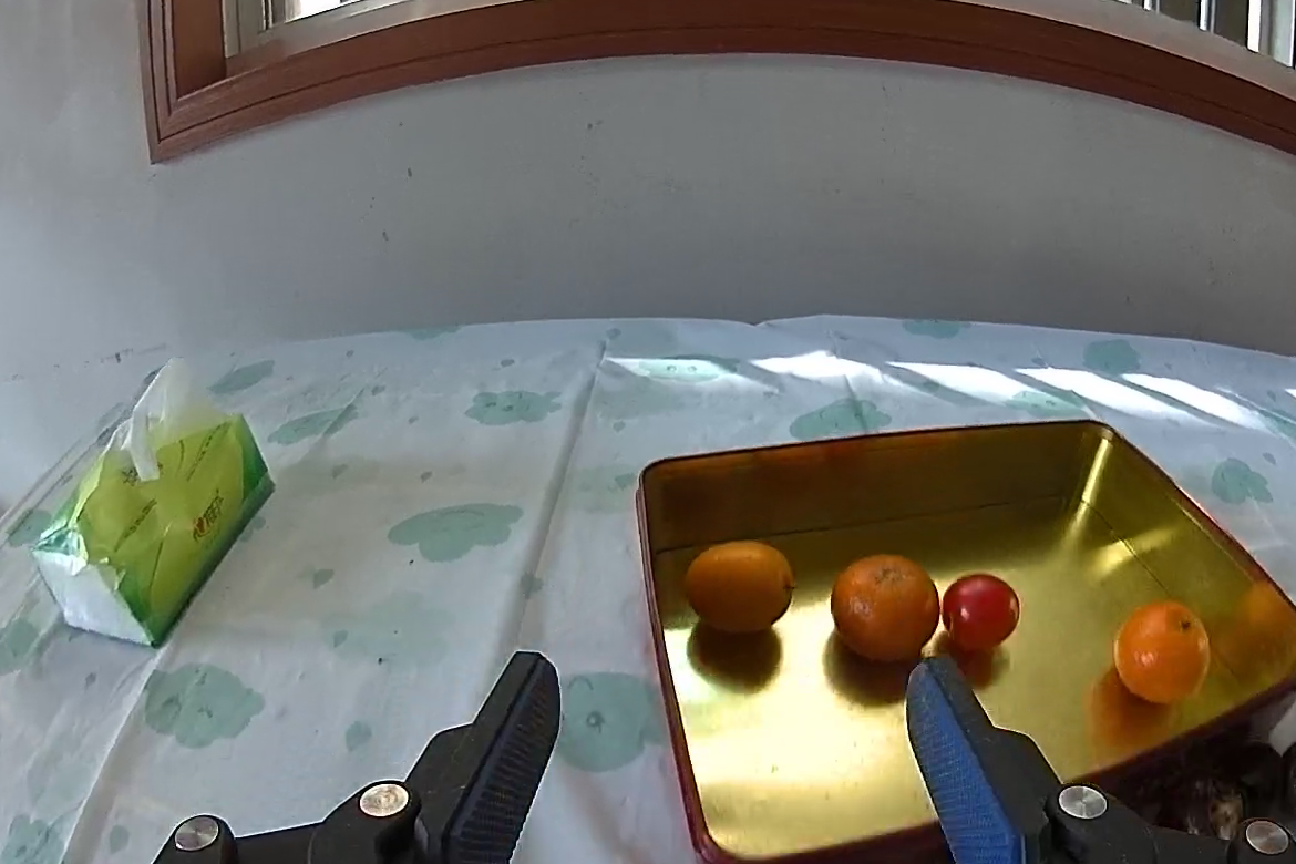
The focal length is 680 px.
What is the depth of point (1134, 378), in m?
0.472
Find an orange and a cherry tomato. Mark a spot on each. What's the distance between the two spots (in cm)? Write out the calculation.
Orange: pixel (739, 587), depth ≈ 25.2 cm
Cherry tomato: pixel (979, 613), depth ≈ 24.2 cm
Gap across the image ≈ 9.1 cm
Depth gap = 25.2 - 24.2 = 1.0 cm
Distance = √(gap across the image² + depth gap²) = √(9.1² + 1.0²) = 9.2 cm
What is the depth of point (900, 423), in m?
0.404
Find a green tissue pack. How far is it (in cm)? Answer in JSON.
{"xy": [157, 530], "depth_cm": 24.1}
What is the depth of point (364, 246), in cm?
61.3
